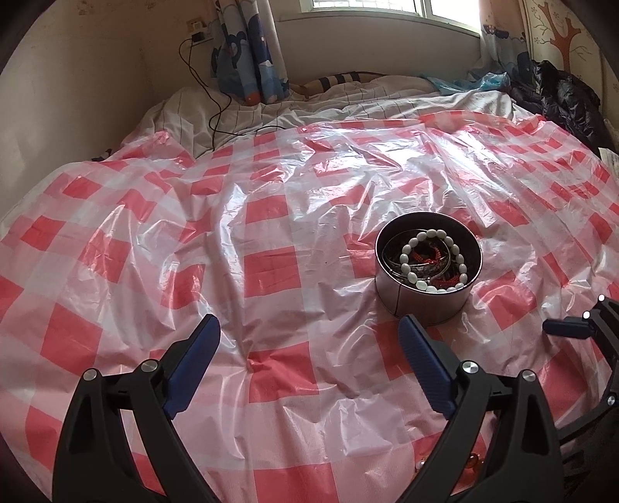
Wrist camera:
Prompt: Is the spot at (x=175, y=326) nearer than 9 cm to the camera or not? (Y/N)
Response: N

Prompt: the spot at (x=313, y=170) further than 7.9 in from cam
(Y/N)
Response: Y

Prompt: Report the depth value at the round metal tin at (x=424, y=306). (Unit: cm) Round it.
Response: Depth: 17 cm.

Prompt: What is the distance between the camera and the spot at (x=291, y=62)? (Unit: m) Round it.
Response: 0.75 m from the camera.

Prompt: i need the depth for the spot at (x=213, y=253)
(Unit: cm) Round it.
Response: The spot at (x=213, y=253) sits about 27 cm away.

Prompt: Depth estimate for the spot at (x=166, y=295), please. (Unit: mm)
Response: It's about 228 mm away.

